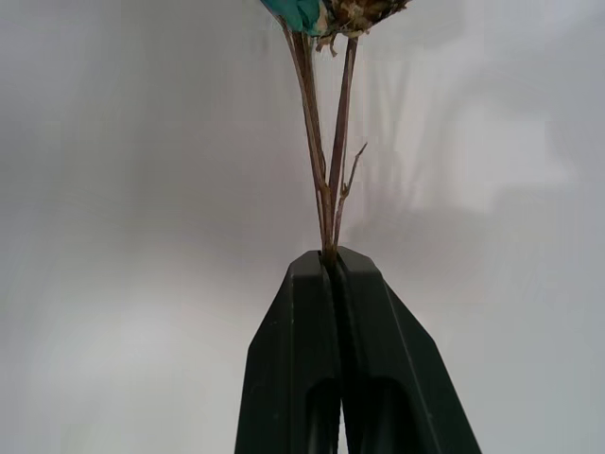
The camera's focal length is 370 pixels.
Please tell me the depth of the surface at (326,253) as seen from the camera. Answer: 94 millimeters
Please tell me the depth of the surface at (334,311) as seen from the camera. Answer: 74 millimeters
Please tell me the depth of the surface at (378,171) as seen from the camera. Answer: 119 millimeters
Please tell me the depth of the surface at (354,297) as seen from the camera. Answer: 70 millimeters
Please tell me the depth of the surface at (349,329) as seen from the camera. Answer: 66 millimeters
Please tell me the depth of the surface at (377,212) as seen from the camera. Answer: 119 millimeters
